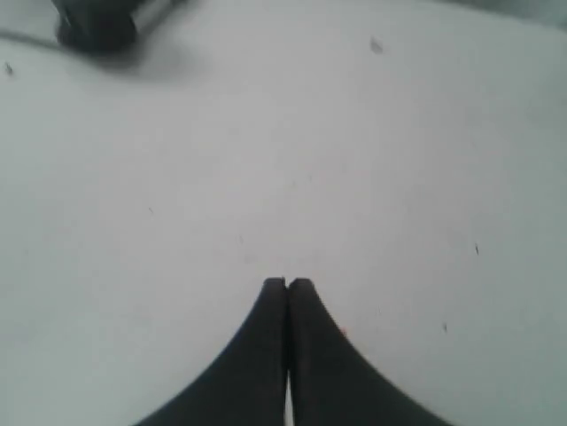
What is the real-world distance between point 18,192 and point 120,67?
0.550 feet

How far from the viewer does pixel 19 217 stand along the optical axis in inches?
10.76

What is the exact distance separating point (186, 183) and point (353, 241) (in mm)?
126

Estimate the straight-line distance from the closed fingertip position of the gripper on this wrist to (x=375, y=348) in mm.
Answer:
147

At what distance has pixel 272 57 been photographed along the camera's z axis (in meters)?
0.459

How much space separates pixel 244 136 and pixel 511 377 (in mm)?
248

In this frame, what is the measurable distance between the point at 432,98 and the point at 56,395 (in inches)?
15.74

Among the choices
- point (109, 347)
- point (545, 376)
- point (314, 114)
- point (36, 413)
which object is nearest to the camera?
point (36, 413)

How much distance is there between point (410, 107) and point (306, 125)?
0.377 feet

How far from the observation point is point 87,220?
0.279 meters

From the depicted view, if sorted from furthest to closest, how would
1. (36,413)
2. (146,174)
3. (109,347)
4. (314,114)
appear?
(314,114), (146,174), (109,347), (36,413)

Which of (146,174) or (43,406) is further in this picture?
(146,174)

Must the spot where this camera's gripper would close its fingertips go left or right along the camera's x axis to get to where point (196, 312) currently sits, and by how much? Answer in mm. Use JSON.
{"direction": "left", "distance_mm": 50}

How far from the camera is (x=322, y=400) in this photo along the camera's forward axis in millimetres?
65

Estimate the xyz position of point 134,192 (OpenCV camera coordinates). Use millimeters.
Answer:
(-102, -1, 302)

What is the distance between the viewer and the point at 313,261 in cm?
28.3

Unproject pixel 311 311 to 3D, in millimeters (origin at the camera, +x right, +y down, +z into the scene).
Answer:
(6, 26, 96)

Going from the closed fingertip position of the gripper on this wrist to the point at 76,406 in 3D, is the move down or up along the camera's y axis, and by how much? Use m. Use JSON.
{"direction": "down", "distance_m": 0.066}

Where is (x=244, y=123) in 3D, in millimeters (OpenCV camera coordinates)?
(-33, -60, 376)

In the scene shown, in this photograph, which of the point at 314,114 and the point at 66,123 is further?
the point at 314,114

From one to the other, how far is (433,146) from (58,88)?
0.329 meters

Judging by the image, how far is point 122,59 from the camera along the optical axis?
1.371ft

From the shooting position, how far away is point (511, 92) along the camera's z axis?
0.473 meters

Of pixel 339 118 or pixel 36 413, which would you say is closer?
pixel 36 413

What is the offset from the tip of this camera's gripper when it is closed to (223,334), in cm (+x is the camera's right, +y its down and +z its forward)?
(-3.4, 4.5, 11.9)

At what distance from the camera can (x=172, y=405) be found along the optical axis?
0.064 meters

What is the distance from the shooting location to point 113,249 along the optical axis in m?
0.266
